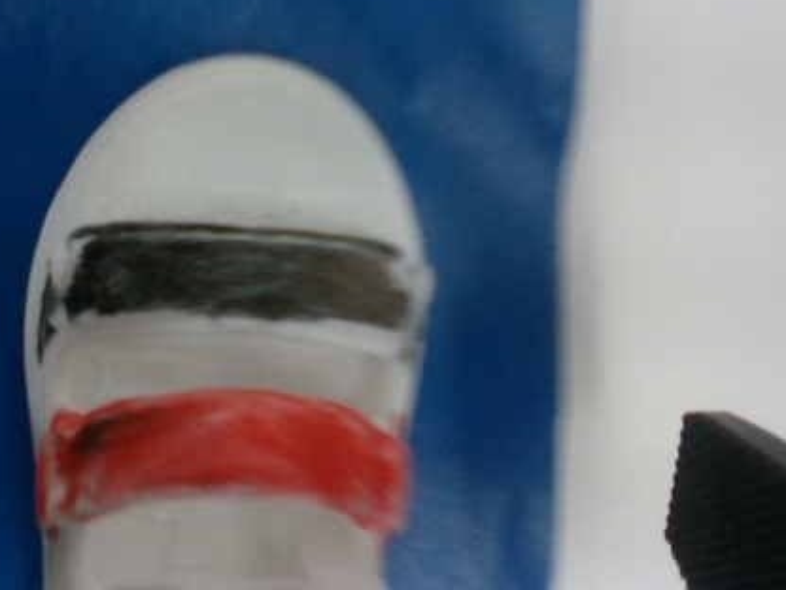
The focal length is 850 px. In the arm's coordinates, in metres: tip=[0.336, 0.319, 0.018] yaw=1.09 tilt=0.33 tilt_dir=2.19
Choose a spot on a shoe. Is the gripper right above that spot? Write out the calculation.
Shoe: pixel (227, 364)
Going straight down, the gripper lands at: (342, 484)
Error right in the picture: about -0.015 m
Error up in the picture: about 0.016 m
Picture right, in the arm's axes = (cos(yaw), sin(yaw)) = (cos(1.09), sin(1.09)) = (0.462, 0.887)
Picture up, in the arm's axes = (-sin(yaw), cos(yaw)) = (-0.887, 0.462)
Move = error right * picture right + error up * picture up = -0.015 * (0.462, 0.887) + 0.016 * (-0.887, 0.462) = (-0.021, -0.006) m
New position = tip + move = (0.336, 0.319) + (-0.021, -0.006) = (0.315, 0.313) m
Distance to move = sqrt((-0.021)^2 + (-0.006)^2) = 0.022 m
Lined up (within 0.02 m)? 0.022 >= 0.02, so no
